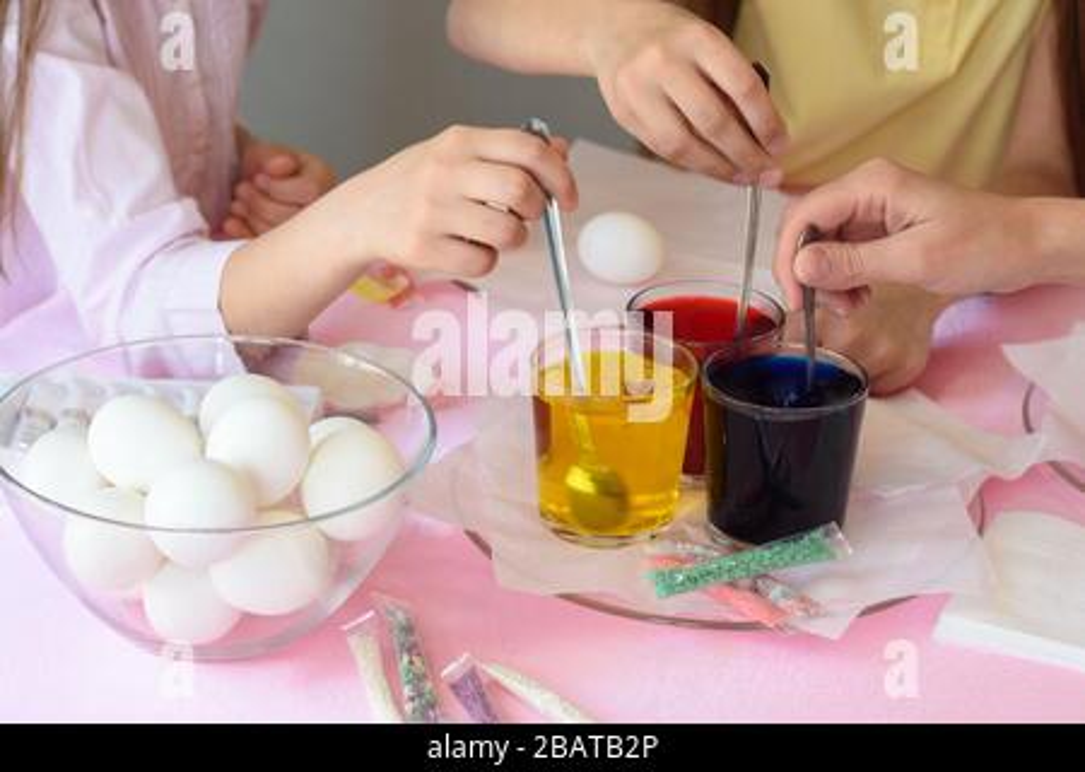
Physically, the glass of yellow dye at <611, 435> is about 10.2 centimetres in length.
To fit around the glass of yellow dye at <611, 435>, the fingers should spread 6.9 centimetres.
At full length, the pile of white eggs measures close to 15.6 centimetres.
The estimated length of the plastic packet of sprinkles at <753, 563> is 8.9 centimetres.
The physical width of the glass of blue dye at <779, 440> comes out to 7.1 centimetres.
